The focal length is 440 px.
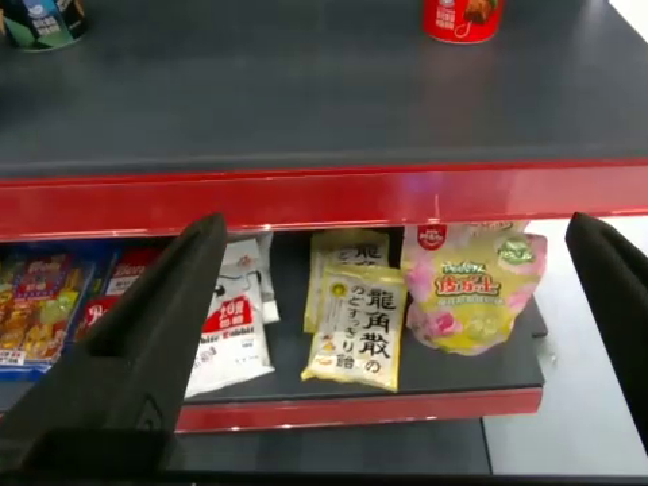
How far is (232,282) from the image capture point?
2.227 ft

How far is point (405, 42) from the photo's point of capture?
37.5 centimetres

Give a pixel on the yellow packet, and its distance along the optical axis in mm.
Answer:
(355, 324), 646 mm

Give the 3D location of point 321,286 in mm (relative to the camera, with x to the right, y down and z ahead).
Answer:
(-1, 69, 691)

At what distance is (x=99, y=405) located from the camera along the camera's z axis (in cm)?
7.2

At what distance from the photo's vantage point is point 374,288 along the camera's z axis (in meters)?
0.683

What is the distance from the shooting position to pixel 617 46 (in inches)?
13.88

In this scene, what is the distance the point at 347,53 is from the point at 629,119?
21.8 cm

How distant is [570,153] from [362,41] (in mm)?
204

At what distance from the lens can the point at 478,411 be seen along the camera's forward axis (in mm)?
611

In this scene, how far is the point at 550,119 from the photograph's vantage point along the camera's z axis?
0.952 feet

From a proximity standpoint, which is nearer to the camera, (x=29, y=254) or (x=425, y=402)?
(x=425, y=402)

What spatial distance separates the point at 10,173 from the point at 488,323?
52.8cm

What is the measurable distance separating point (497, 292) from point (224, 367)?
0.382 metres

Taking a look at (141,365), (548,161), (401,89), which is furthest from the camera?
(401,89)

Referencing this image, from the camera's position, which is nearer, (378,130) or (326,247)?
(378,130)

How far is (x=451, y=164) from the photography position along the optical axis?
272 mm

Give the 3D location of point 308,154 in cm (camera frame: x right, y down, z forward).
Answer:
(-0.9, -5.6, 28.5)
